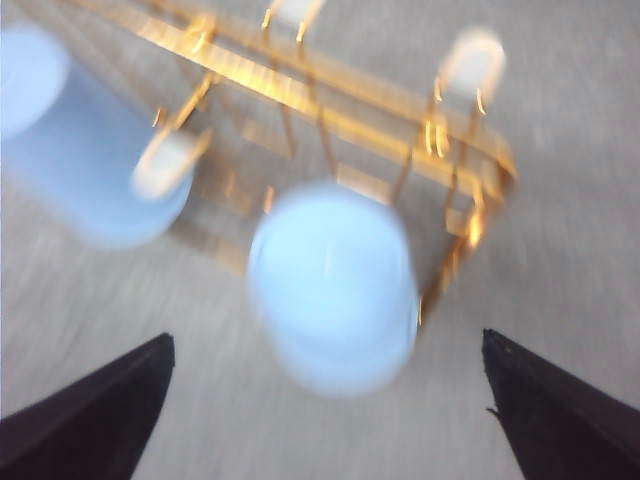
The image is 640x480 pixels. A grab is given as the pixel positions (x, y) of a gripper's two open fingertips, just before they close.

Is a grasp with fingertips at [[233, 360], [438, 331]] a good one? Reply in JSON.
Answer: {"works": false, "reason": "slips"}

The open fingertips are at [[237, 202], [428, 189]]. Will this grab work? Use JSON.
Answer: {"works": false, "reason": "slips"}

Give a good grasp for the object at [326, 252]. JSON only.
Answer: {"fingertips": [[251, 344], [423, 236]]}

